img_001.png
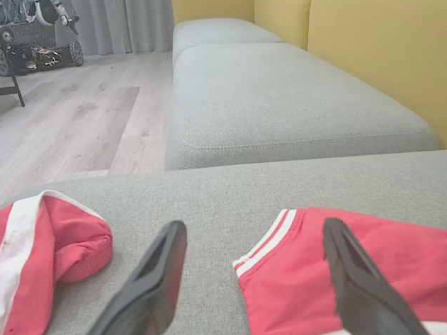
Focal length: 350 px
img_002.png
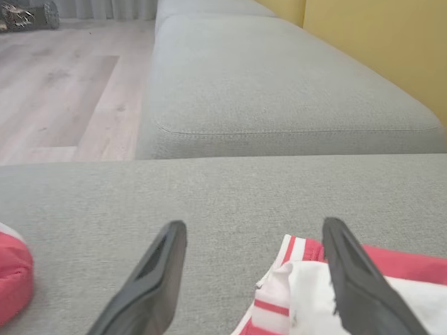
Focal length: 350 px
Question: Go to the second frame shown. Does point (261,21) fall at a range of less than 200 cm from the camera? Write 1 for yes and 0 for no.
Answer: 1

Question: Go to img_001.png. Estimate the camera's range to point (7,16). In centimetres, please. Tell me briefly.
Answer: It's about 311 cm away.

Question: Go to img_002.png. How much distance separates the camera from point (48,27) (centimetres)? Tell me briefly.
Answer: It's roughly 288 cm from the lens.

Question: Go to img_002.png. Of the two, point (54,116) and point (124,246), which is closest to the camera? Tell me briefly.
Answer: Point (124,246) is nearer the lens.

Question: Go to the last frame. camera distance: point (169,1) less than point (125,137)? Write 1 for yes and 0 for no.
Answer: 0

